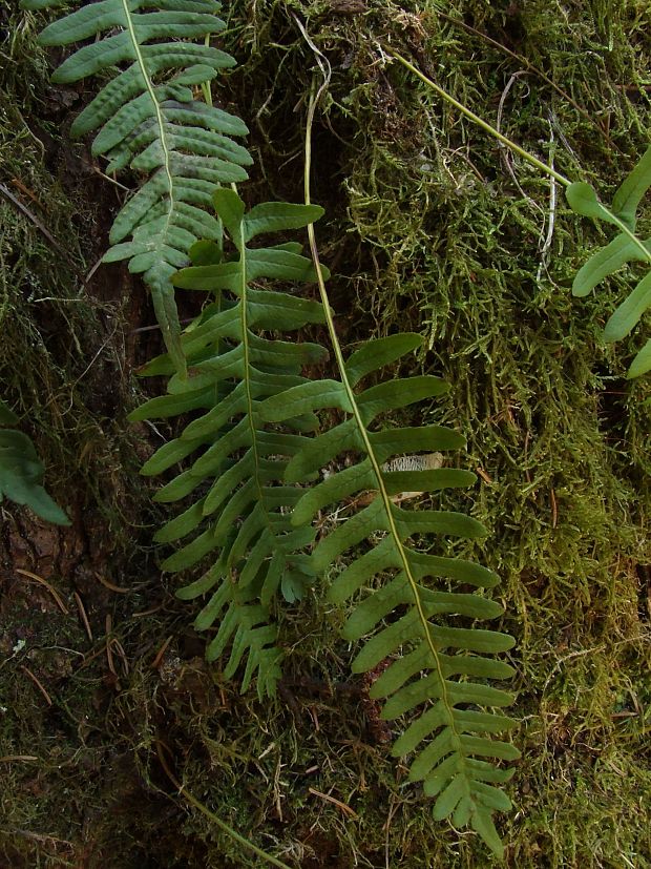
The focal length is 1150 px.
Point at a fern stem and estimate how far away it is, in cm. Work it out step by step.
Pixel: (366, 441)
Edges: (314, 95), (461, 757)
Span in pixels = √((461 - 314)² + (757 - 95)²) = 678 px
Physical span ≈ 25.0 cm
Depth = focal length × physical span / span in pixels = 1150 × 25.0 / 678 = 42.4 cm
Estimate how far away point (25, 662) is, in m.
0.465
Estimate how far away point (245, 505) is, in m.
0.438
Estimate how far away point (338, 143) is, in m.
0.485
